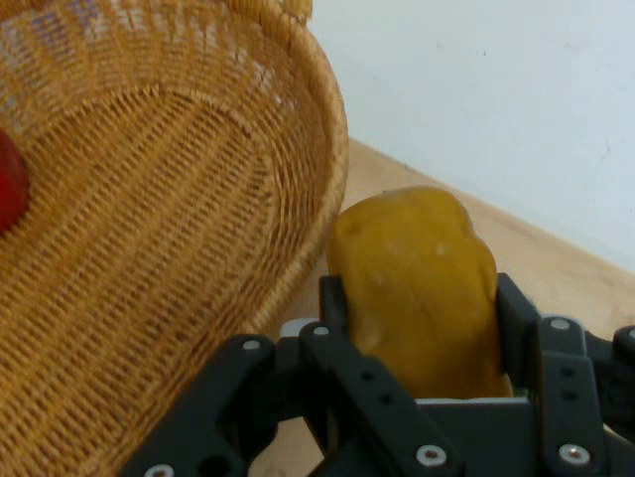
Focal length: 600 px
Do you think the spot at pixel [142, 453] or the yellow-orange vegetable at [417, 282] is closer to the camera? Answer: the spot at pixel [142, 453]
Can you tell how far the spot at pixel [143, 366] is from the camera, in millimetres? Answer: 321 millimetres
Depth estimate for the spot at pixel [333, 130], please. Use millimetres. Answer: 286 millimetres
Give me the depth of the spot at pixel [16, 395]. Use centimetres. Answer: 32.0 centimetres
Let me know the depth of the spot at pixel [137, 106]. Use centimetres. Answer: 38.3 centimetres
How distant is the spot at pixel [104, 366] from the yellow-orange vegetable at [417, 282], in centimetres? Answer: 21.5 centimetres
